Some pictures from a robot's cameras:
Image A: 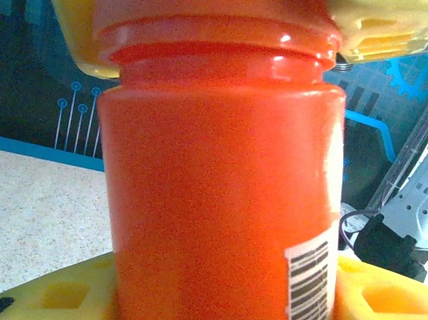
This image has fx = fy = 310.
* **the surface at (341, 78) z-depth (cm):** 63.9
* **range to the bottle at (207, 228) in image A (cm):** 5.2
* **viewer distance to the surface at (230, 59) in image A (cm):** 5.1
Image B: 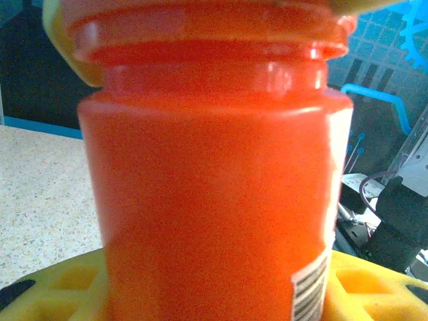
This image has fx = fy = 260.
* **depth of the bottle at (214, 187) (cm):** 4.6
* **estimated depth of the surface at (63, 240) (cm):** 31.9
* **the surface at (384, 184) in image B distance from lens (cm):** 63.4
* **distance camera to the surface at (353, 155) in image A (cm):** 72.5
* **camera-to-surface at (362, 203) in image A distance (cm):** 79.2
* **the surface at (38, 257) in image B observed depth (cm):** 29.0
